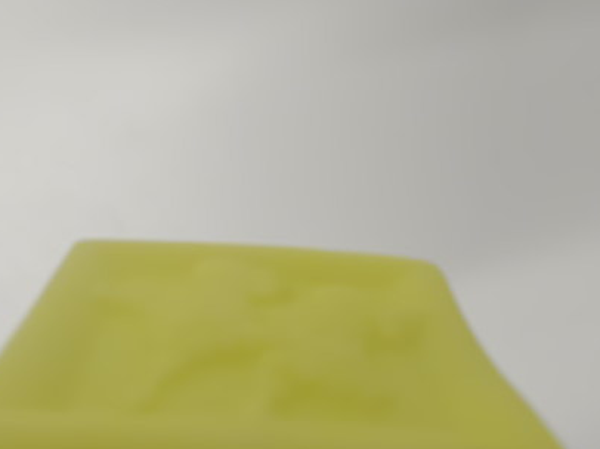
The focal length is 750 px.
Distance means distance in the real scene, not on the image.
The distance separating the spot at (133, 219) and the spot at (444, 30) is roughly 17.3 centimetres.
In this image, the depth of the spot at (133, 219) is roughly 37.1 centimetres.
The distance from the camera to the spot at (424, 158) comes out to 37.0 centimetres.
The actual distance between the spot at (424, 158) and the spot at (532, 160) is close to 5.2 centimetres.
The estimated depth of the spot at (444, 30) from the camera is 35.4 centimetres.
